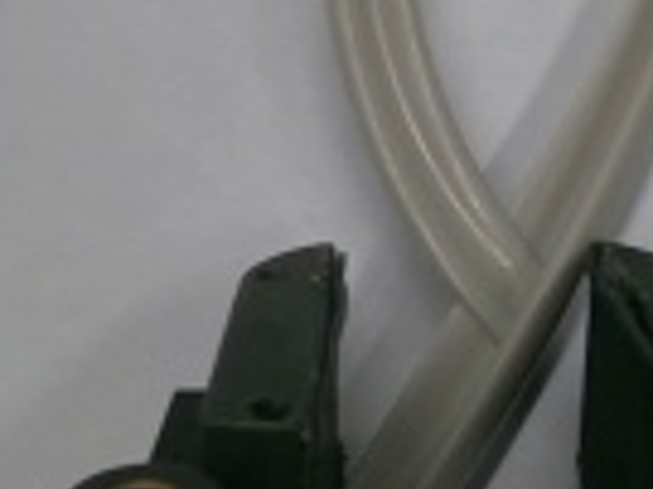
Need depth of pixel (408, 297) from the camera. Round it.
About 0.10 m.
What's the depth of pixel (302, 351) in this frame? Round it.
About 0.08 m.
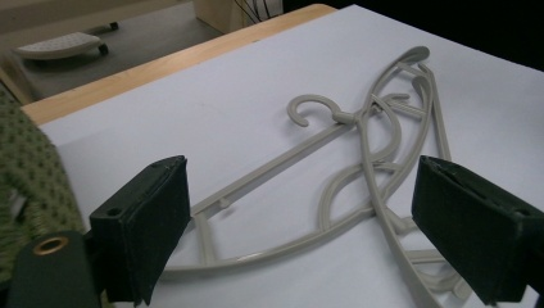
Need depth of pixel (196, 202) from the camera. Round it.
About 0.27 m.
What's the depth of pixel (344, 40) in this frame? Round it.
About 0.50 m.
